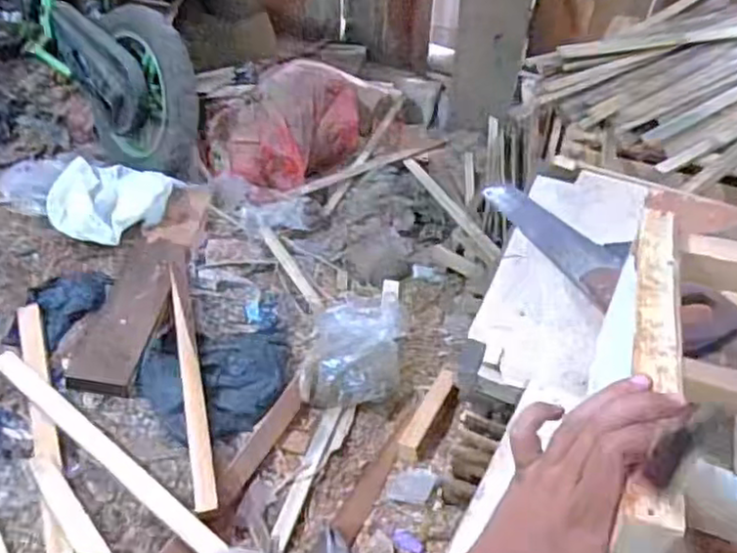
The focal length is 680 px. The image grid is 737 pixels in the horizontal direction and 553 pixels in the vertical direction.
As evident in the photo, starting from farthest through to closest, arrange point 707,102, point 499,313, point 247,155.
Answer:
point 247,155 → point 707,102 → point 499,313

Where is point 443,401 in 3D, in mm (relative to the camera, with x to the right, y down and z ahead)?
(115, 192, 1041)

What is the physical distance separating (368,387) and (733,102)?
0.716m

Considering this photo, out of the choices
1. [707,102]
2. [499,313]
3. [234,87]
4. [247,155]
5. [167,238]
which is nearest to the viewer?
[499,313]

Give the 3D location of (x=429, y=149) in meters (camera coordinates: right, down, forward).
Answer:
(0.145, -0.300, 1.605)

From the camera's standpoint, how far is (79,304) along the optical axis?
118.2cm

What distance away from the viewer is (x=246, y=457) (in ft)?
3.183

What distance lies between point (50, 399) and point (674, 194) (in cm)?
94.5

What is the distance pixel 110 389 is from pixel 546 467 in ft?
2.719

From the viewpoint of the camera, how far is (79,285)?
3.990 ft

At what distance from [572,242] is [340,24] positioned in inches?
46.52

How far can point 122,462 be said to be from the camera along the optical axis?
0.957m

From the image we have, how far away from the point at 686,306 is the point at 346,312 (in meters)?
0.588

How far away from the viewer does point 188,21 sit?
193.3 cm

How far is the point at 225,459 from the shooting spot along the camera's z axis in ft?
3.127

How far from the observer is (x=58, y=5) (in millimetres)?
1588

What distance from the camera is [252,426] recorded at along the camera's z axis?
3.309 feet

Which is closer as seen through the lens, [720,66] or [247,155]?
[720,66]

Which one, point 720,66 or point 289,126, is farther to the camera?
point 289,126

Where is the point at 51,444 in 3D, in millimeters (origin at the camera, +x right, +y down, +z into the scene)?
(-458, 242, 978)

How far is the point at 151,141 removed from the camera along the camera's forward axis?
1510 mm

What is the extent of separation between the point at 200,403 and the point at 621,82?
816 millimetres

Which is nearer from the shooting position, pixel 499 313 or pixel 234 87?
pixel 499 313
